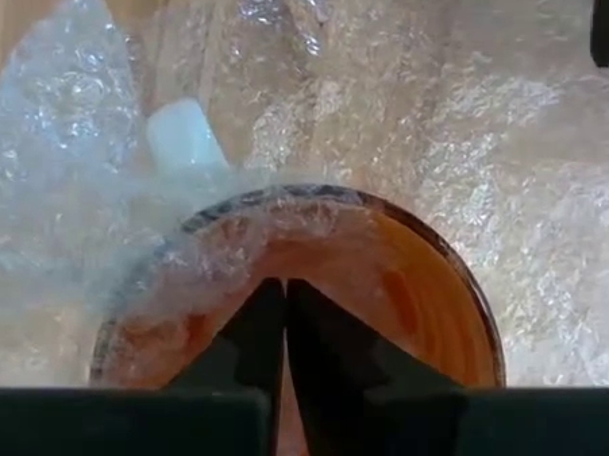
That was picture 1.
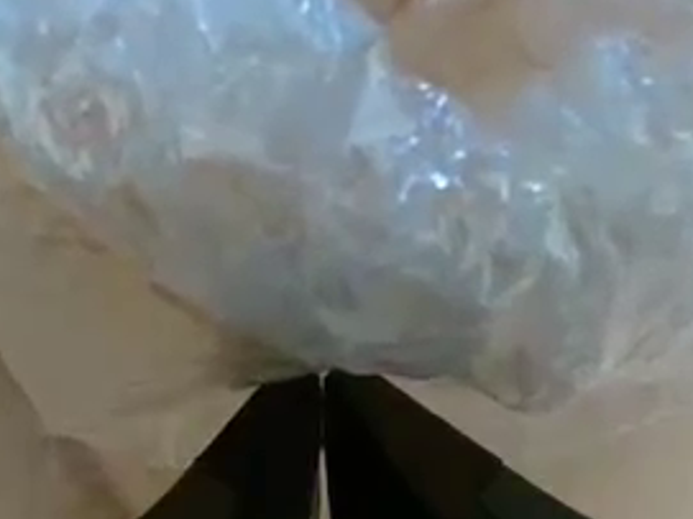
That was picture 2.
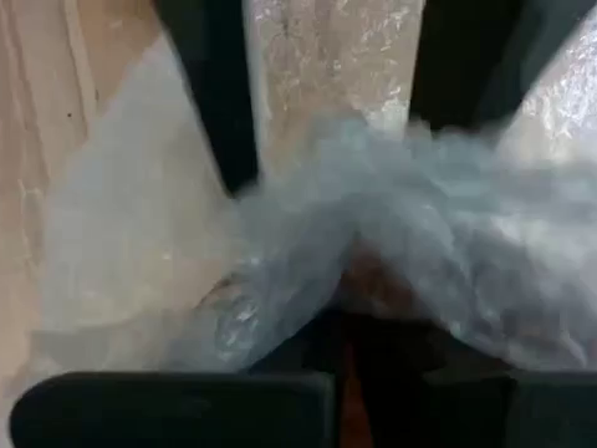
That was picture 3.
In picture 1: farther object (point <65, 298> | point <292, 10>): point <292, 10>
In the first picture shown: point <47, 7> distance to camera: 0.168 metres
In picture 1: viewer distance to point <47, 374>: 0.165 metres
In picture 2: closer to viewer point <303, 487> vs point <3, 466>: point <303, 487>
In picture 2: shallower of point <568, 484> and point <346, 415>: point <346, 415>
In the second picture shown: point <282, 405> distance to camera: 0.088 metres
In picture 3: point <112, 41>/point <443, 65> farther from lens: point <112, 41>
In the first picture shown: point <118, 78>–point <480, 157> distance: 0.160 metres
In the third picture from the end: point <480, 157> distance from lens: 0.205 metres
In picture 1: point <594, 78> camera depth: 0.209 metres
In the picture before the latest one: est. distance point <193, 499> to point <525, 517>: 0.026 metres
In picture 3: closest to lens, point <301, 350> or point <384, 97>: point <301, 350>
